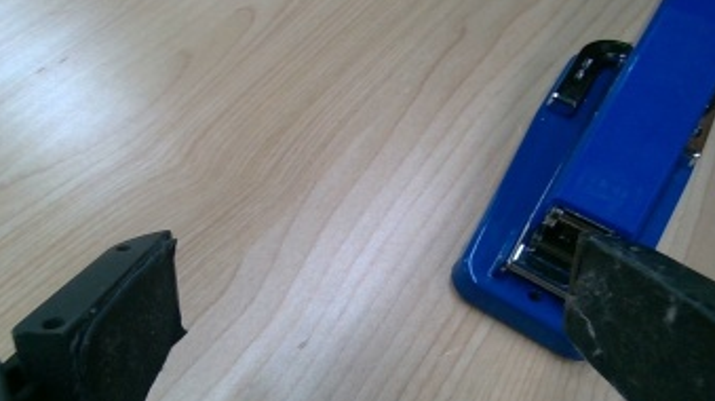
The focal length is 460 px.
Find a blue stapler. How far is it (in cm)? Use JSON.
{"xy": [608, 153], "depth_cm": 12.6}
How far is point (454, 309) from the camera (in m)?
0.146
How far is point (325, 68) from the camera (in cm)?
20.3
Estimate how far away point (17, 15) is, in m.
0.223
